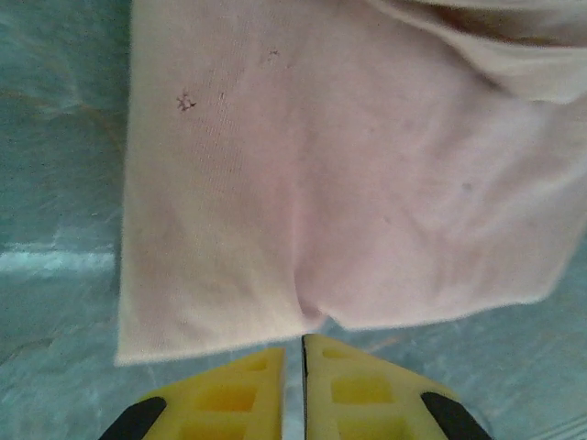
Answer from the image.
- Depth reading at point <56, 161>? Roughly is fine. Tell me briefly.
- Point <56, 161> is at a depth of 10cm.
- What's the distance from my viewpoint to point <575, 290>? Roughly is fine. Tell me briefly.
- The image puts point <575, 290> at a depth of 30cm.
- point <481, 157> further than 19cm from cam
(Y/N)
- N
